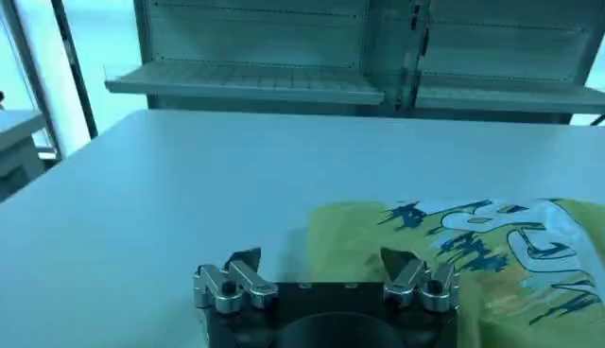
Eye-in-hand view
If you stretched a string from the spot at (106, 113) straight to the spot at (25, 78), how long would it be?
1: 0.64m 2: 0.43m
2

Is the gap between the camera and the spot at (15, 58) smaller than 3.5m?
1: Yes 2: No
1

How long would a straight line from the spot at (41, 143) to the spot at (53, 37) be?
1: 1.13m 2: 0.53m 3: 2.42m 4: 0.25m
2

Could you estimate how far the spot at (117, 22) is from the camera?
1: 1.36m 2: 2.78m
1

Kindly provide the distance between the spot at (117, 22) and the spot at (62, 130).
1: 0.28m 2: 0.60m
2

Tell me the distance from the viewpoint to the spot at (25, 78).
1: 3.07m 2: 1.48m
2

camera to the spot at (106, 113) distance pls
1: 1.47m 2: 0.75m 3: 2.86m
1

